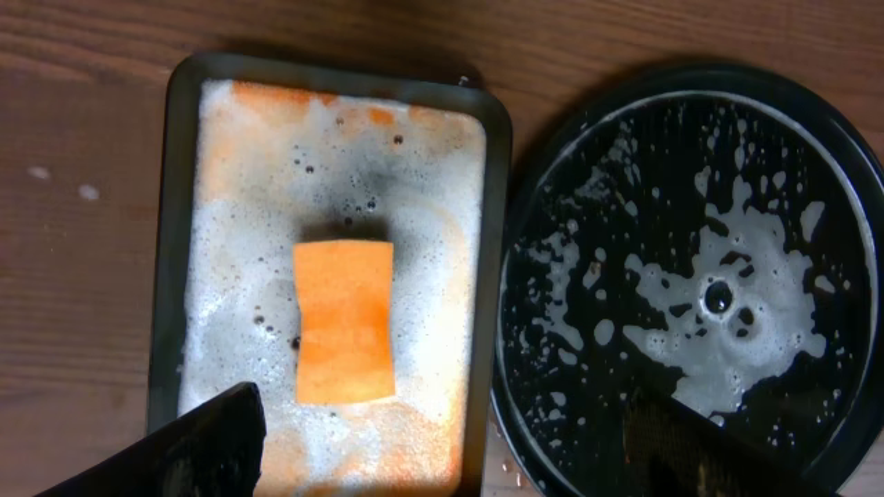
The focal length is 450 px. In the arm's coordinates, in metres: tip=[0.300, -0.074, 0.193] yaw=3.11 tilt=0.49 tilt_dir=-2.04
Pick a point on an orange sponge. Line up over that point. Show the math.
Orange sponge: at (344, 320)
Where the gripper would land: (377, 303)
Gap right in the image ~ -0.019 m
Gap up in the image ~ -0.010 m
Image right, in the arm's axes = (cos(yaw), sin(yaw)) = (cos(3.11), sin(3.11)) = (-1.000, 0.032)
Image up, in the arm's axes = (-sin(yaw), cos(yaw)) = (-0.032, -1.000)
Move = gap right * image right + gap up * image up = -0.019 * (-1.000, 0.032) + (-0.010) * (-0.032, -1.000) = (0.019, 0.009) m
New position = tip + move = (0.300, -0.074) + (0.019, 0.009) = (0.319, -0.065) m
Distance to move = sqrt(0.019**2 + 0.009**2) = 0.021 m
Already lined up (within 0.02 m)? 0.021 >= 0.02, so no
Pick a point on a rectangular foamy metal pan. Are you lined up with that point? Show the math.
Rectangular foamy metal pan: at (180, 249)
Where the gripper would land: (377, 303)
Gap right in the image ~ -0.109 m
Gap up in the image ~ 0.031 m
Image right, in the arm's axes = (cos(yaw), sin(yaw)) = (cos(3.11), sin(3.11)) = (-1.000, 0.032)
Image up, in the arm's axes = (-sin(yaw), cos(yaw)) = (-0.032, -1.000)
Move = gap right * image right + gap up * image up = -0.109 * (-1.000, 0.032) + 0.031 * (-0.032, -1.000) = (0.108, -0.034) m
New position = tip + move = (0.300, -0.074) + (0.108, -0.034) = (0.408, -0.108) m
Distance to move = sqrt(0.108**2 + (-0.034)**2) = 0.113 m
Lined up (within 0.02 m)? 0.113 >= 0.02, so no
